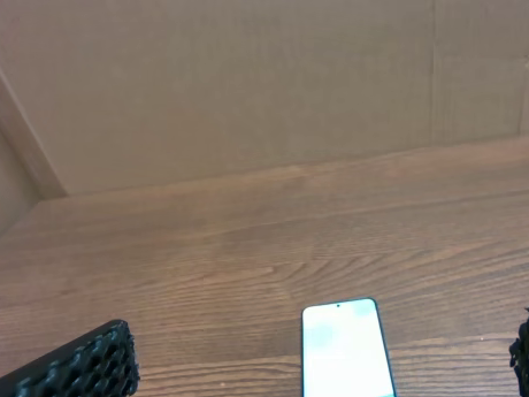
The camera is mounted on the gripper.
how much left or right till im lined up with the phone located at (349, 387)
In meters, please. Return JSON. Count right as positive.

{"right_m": 0.028}

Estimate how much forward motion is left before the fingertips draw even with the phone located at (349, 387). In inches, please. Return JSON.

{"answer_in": 5.3}

